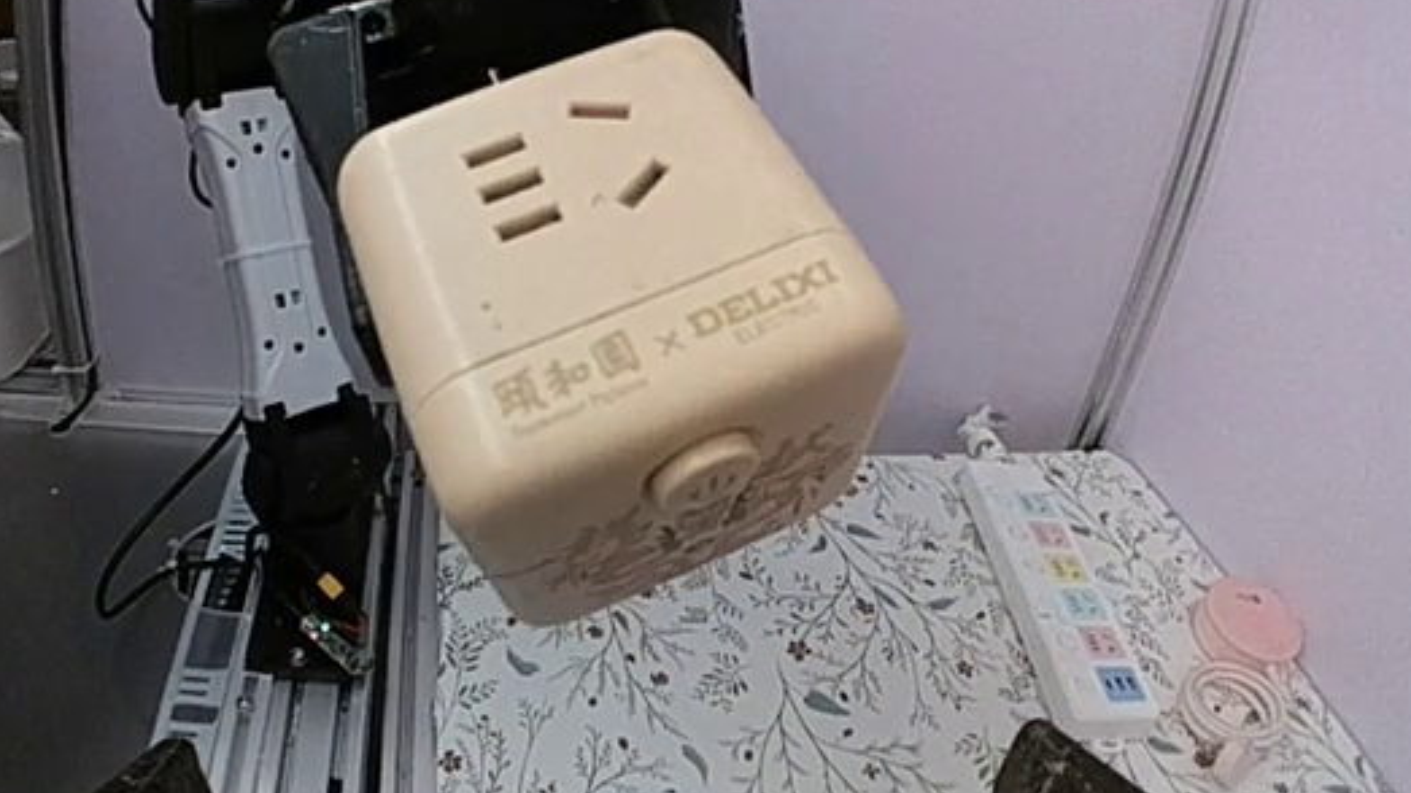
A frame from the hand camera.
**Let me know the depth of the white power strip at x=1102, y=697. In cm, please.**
About 53.1 cm.

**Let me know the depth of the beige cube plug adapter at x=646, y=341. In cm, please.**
About 9.5 cm.

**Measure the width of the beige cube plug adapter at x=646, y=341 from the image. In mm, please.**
The beige cube plug adapter at x=646, y=341: about 53 mm.

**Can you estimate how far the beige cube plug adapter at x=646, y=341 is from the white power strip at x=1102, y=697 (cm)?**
Around 61.2 cm.

